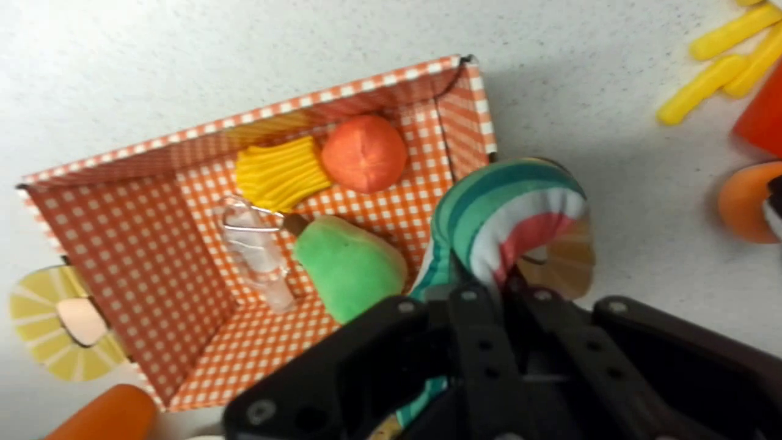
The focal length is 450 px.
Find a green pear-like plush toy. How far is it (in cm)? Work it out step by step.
Pixel: (351, 269)
Edge pixels: (309, 275), (375, 235)
Size in the image = √((375 - 309)² + (275 - 235)²) = 77 px
Actual size ≈ 5.2 cm
Depth = focal length · actual size / size in the image = 450 · 5.2 / 77 = 30.4 cm
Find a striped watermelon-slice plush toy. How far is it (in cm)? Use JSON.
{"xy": [506, 195], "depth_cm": 13.8}
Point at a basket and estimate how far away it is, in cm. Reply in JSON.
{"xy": [135, 275], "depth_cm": 30.9}
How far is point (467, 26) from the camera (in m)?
0.283
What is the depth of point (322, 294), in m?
0.301
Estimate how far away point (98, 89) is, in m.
0.331
